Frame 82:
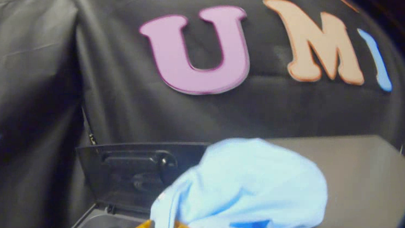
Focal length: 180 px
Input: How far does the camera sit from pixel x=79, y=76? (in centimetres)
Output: 52.4 centimeters
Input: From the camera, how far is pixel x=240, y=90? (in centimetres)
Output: 51.1 centimeters
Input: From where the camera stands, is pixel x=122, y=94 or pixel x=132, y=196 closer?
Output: pixel x=132, y=196
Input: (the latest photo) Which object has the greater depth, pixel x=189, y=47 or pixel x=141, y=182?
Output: pixel x=189, y=47
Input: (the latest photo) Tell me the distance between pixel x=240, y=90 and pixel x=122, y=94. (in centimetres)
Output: 36.9 centimeters
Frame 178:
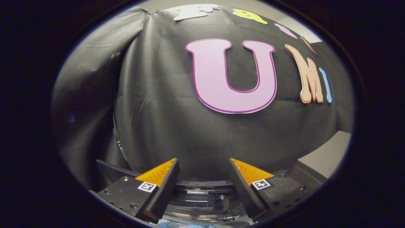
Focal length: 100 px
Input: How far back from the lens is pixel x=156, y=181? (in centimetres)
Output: 7.8 centimeters
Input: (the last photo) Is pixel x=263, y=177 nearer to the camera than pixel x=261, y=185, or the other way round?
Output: pixel x=261, y=185
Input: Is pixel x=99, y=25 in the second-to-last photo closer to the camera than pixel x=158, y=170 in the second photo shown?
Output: no
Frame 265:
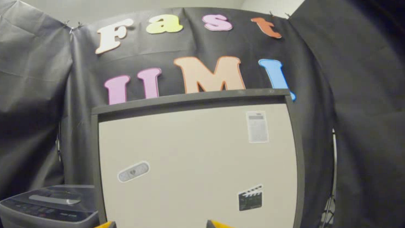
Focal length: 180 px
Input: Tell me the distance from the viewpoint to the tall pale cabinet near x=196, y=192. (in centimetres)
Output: 22.4 centimeters
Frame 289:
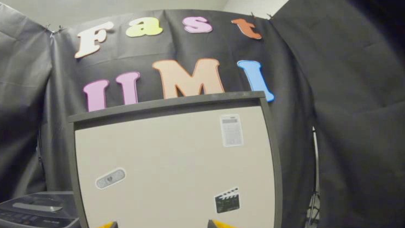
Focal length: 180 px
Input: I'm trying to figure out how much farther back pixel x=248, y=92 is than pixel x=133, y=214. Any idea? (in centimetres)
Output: 11.3 centimeters
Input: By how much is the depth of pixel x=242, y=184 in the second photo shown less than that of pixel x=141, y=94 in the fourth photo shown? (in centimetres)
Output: 75.7 centimeters
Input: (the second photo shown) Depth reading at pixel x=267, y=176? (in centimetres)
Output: 7.9 centimeters
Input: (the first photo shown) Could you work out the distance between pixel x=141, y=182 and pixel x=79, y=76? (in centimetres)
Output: 48.4 centimeters
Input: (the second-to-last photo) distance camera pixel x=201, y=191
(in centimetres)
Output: 22.5 centimeters
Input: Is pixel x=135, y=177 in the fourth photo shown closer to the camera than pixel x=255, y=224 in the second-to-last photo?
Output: no
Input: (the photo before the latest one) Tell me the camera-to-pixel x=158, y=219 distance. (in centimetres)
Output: 20.5 centimeters
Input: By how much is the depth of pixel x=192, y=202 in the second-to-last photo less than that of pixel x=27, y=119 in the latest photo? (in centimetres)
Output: 35.4 centimeters
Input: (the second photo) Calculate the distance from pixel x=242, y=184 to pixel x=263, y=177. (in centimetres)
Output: 2.7 centimeters
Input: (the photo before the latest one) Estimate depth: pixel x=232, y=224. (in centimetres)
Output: 21.0 centimeters
